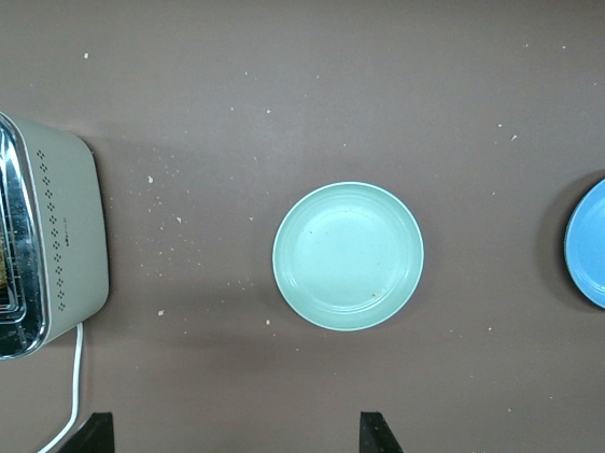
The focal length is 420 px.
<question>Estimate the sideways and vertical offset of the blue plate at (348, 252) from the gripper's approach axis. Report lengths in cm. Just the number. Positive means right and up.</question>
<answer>[+12.3, +4.1]</answer>
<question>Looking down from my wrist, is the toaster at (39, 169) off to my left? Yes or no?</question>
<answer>Yes</answer>
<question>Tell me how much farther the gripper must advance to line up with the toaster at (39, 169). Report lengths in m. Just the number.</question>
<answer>0.258</answer>
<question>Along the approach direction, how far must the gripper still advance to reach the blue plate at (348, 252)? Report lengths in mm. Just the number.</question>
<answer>403</answer>
